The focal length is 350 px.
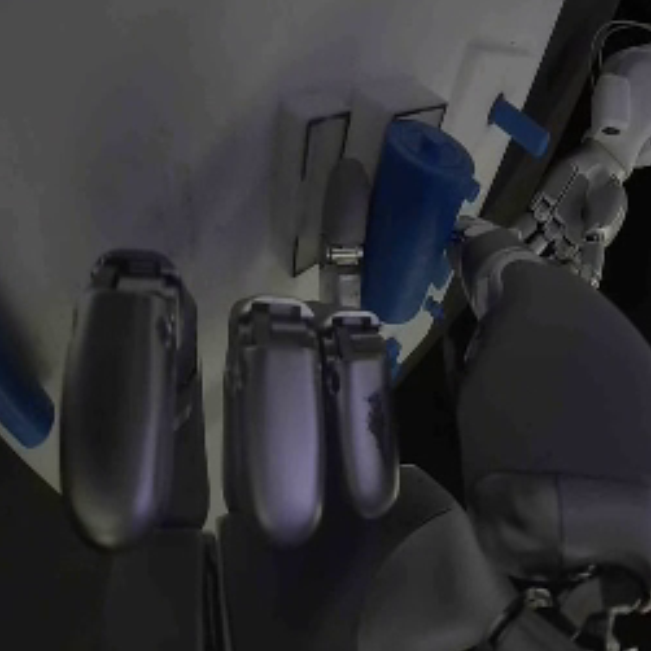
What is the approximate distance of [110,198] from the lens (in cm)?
8.4

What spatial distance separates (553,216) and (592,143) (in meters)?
0.084

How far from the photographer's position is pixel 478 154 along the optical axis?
23.1cm

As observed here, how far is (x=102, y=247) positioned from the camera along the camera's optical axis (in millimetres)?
89

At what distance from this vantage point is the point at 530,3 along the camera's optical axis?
164 millimetres

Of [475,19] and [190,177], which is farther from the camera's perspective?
[475,19]

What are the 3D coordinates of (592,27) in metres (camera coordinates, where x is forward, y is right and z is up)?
(0.298, 0.344, 0.312)

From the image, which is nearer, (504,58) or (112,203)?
(112,203)

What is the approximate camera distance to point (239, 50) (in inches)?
3.27

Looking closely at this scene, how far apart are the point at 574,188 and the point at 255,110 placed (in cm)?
33.7

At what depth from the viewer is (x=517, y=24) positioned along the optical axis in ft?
0.551

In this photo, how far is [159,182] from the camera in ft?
0.299

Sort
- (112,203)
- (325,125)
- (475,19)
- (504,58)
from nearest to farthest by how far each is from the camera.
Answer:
(112,203), (325,125), (475,19), (504,58)

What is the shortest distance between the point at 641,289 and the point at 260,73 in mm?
1021

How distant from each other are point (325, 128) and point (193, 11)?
0.051 meters

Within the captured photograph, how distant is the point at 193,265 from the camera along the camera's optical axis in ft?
0.385

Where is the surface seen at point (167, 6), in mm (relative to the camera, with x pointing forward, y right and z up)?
(64, -40, 56)

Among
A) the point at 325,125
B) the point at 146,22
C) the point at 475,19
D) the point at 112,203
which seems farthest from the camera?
the point at 475,19

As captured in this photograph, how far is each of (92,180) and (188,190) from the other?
0.029m

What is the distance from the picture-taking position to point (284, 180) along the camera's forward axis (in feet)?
0.384

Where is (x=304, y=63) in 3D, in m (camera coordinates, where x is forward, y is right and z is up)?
(0.099, -0.009, 0.066)

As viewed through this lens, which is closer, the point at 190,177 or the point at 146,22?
the point at 146,22

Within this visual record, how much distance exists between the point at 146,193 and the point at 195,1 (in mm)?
43
